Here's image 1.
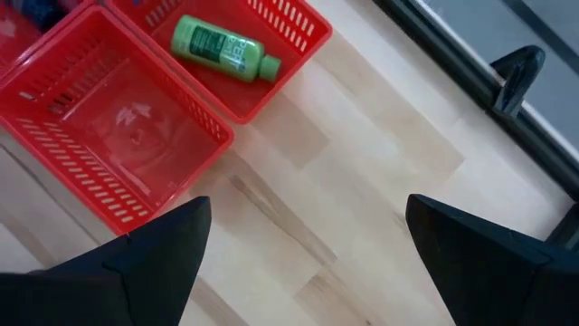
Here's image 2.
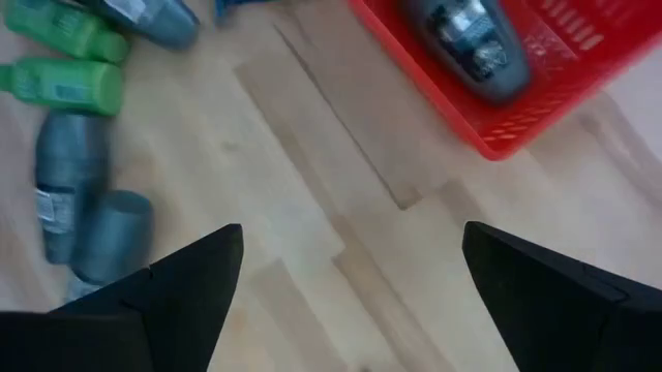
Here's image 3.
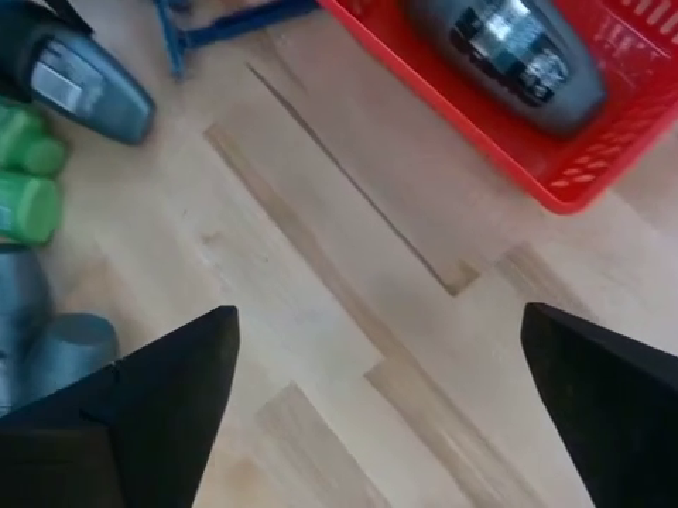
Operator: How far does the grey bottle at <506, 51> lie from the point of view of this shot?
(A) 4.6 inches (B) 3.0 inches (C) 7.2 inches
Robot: C
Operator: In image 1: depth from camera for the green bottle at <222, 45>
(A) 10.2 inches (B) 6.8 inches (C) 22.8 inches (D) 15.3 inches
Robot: A
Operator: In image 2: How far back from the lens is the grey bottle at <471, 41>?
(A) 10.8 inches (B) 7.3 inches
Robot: B
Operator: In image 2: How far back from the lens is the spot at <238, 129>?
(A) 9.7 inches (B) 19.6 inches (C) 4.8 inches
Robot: A
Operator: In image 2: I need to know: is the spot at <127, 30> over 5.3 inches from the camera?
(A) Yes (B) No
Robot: A
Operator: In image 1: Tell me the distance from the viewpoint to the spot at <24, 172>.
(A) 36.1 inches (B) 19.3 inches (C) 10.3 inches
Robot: C
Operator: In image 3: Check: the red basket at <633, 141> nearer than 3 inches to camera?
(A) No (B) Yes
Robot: A
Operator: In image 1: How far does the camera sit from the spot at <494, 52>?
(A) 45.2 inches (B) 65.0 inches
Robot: A
